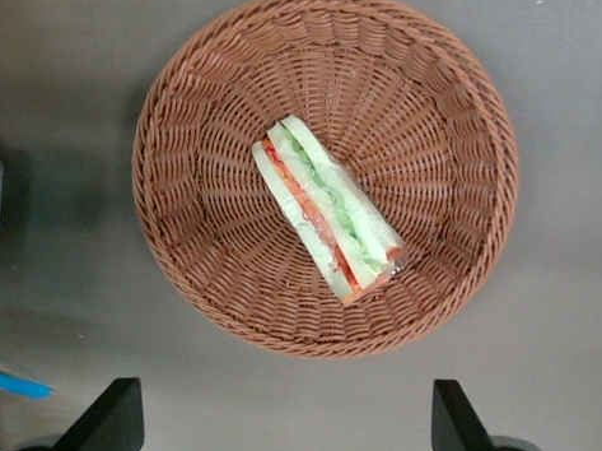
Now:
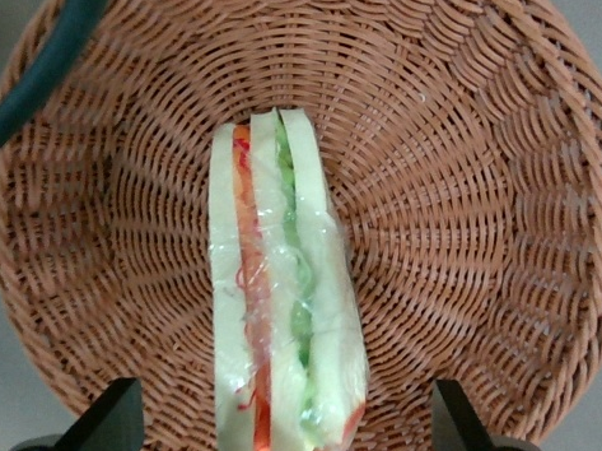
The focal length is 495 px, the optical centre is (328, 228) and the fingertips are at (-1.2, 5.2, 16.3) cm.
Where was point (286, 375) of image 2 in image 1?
[348, 246]
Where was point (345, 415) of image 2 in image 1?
[384, 250]
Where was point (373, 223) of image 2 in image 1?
[361, 156]
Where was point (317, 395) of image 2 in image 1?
[367, 247]
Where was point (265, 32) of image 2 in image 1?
[250, 82]
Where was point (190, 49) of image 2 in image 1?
[214, 112]
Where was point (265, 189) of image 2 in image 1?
[294, 166]
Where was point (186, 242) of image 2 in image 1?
[264, 220]
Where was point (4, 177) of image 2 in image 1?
[157, 230]
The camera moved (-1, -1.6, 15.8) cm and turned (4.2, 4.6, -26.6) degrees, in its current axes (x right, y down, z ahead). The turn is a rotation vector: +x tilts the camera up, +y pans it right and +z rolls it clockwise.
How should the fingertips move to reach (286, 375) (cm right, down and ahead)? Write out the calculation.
In image 1: (348, 246)
Lens distortion: small
Without the rotation = (348, 246) rotated by (-4.2, -4.6, 26.6) degrees = (291, 279)
Parallax in y = 279 - 375 = -96 px
Pixels from centre = 279 - 228 = 51 px
Depth = (focal length · move down - pixels from centre · move ahead) / parallax = (495 · (-1.6) - 51 · 15.8) / (-96) = (-792 - 805.8) / (-96) = -1597.8 / (-96) = 16.6 cm
Right of the camera = (x - centre x) · depth / focal length = (286 - 328) · 16.6 / 495 = -1.4 cm
Down from the camera = (y - centre y) · depth / focal length = (375 - 228) · 16.6 / 495 = 4.9 cm
Offset = (right, down, depth) - fingertips = (-1.4, 4.9, 16.6) - (-1.2, 5.2, 16.3) = (-0.2, -0.3, 0.3) cm
Would closing now pinch that exact spot? yes
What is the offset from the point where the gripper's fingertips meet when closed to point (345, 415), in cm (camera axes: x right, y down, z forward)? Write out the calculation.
In image 1: (384, 250)
Lens distortion: small
Without the rotation = (384, 250) rotated by (-4.2, -4.6, 26.6) degrees = (322, 299)
Parallax in y = 299 - 415 = -116 px
Pixels from centre = 299 - 228 = 71 px
Depth = (focal length · move down - pixels from centre · move ahead) / parallax = (495 · (-1.6) - 71 · 15.8) / (-116) = (-792 - 1121.8) / (-116) = -1913.8 / (-116) = 16.5 cm
Right of the camera = (x - centre x) · depth / focal length = (345 - 328) · 16.5 / 495 = 0.6 cm
Down from the camera = (y - centre y) · depth / focal length = (415 - 228) · 16.5 / 495 = 6.2 cm
Offset = (right, down, depth) - fingertips = (0.6, 6.2, 16.5) - (-1.2, 5.2, 16.3) = (1.8, 1.0, 0.2) cm
Would closing now pinch that exact spot? maybe
